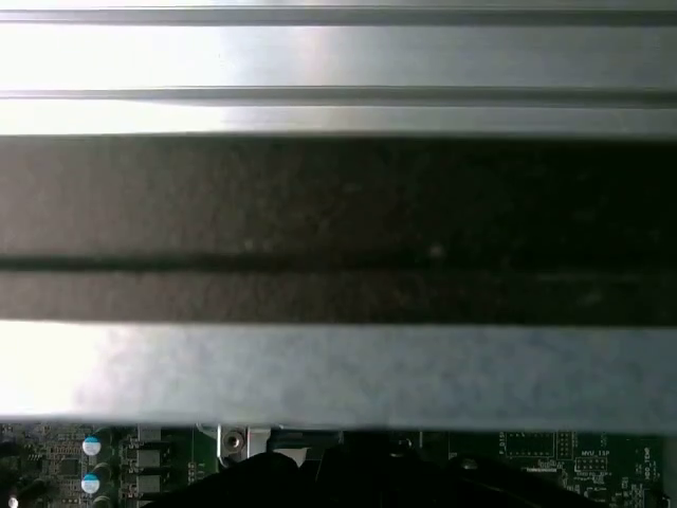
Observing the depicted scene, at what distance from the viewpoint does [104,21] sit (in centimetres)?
20.1

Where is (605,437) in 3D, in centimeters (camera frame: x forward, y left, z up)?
(17.2, -11.2, -7.4)

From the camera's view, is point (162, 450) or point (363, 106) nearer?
point (162, 450)

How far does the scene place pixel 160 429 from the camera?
16.9 cm

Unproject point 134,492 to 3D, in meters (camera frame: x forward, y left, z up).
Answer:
(0.173, 0.084, -0.098)

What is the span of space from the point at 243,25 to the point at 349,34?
0.051 m

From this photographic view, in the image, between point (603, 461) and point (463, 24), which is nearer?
point (603, 461)

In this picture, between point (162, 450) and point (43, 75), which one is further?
point (43, 75)

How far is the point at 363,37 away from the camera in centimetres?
20.2

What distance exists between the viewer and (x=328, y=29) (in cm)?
20.2

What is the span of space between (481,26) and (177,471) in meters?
0.245

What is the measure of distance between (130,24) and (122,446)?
0.637 ft

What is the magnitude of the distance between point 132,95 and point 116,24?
0.033 m

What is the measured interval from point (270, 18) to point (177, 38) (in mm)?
46

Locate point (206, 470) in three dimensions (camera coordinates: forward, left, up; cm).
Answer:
(17.4, 5.4, -8.8)

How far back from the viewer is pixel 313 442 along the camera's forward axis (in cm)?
16.8

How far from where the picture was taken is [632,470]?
17.3 cm

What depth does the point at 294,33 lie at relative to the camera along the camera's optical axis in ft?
0.662

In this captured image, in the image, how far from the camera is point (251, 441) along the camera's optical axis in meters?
0.168

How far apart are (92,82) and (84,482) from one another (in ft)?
0.600

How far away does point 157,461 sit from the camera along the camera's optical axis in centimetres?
16.8
